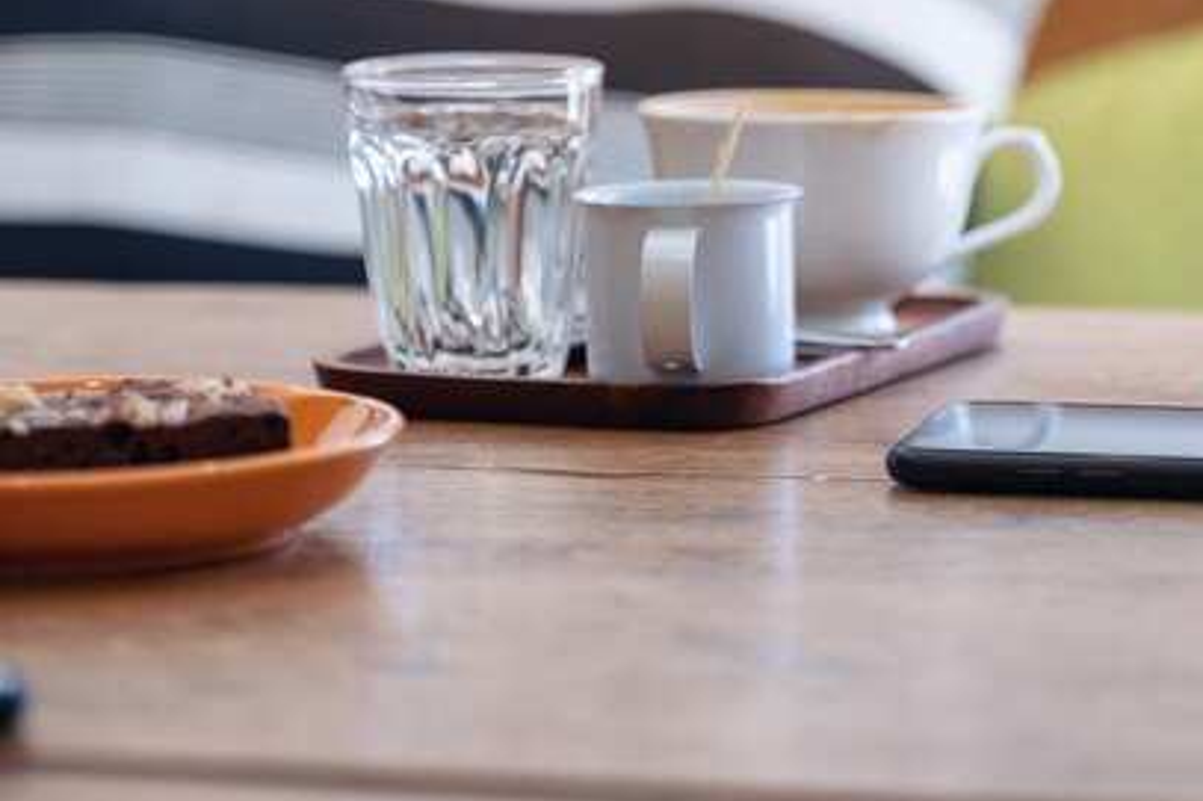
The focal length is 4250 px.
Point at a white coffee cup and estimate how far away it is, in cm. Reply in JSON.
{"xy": [858, 184], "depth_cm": 115.6}
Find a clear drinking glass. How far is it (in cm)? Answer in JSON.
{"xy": [471, 205], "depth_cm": 112.3}
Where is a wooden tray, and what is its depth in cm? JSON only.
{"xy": [681, 400], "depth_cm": 107.3}
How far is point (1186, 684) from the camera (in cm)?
81.8
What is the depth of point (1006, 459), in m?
0.98
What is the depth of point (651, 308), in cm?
108.3
